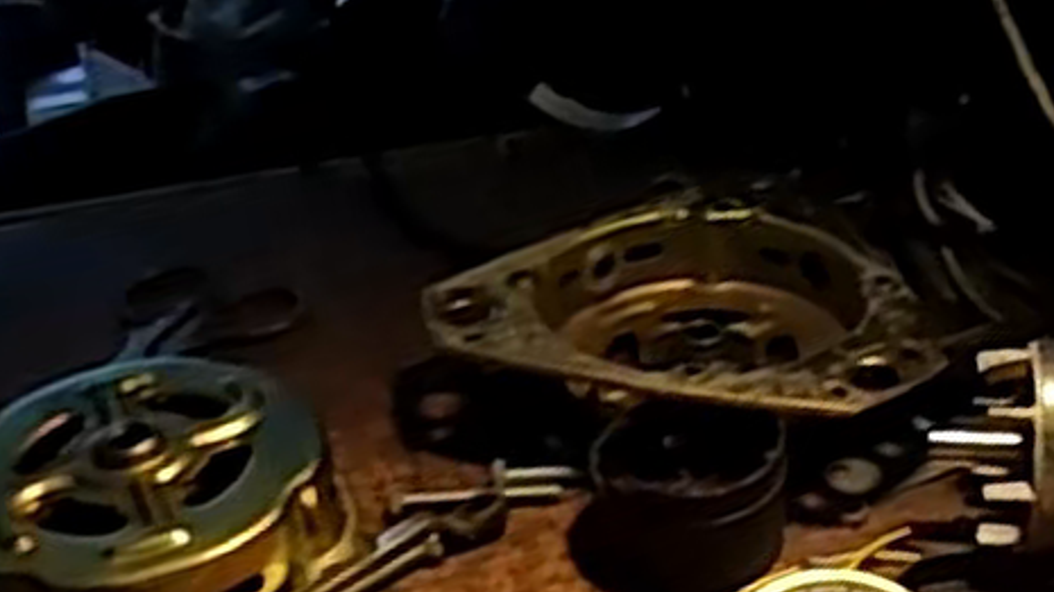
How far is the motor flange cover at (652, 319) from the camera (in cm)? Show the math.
Opposite edges: (420, 296), (951, 362)
Actual span ≈ 18.8 cm
Span in pixels = √((951 − 420)² + (362 − 296)²) = 535 px
Focal length ≈ 1600 px
Distance = focal length × actual span / span in pixels = 1600 × 18.8 / 535 = 56.2 cm
